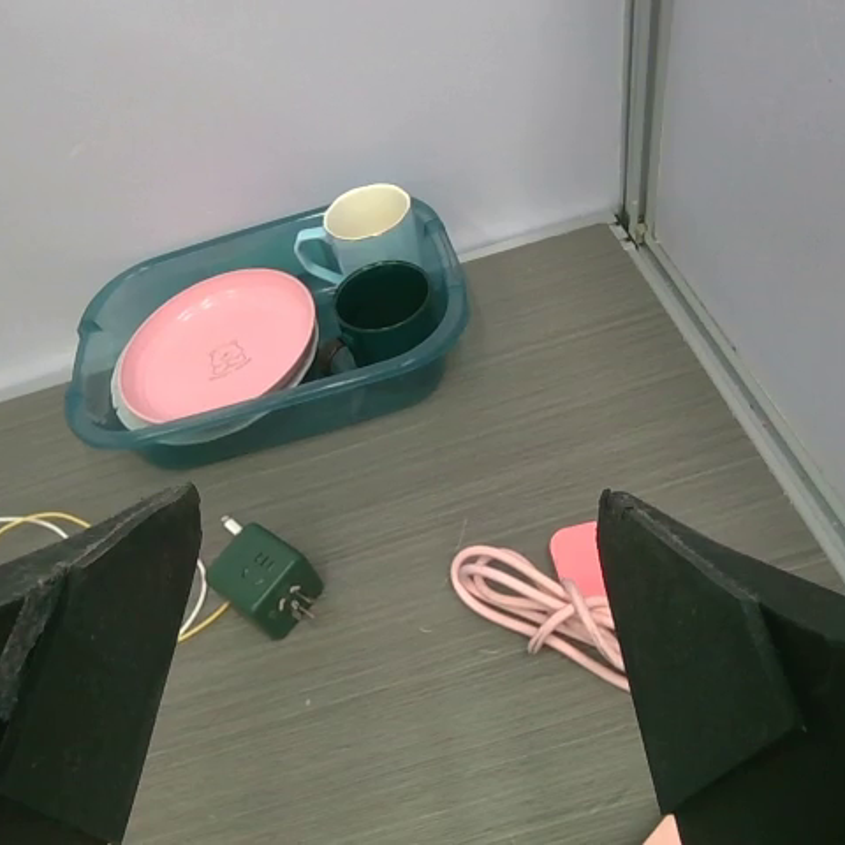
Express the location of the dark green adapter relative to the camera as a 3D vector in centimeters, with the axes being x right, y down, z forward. [-10.3, 10.6, 48.5]
